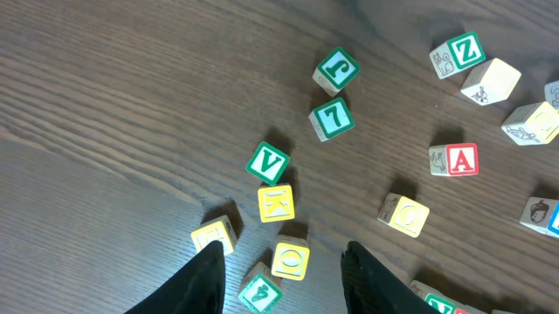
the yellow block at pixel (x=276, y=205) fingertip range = 15.7 cm.
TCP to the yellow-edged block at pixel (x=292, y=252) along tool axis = 11.8 cm.
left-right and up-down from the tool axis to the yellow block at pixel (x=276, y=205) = 0.4 cm to the left, 7.7 cm down.
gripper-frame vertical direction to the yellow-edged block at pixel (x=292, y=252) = Down.
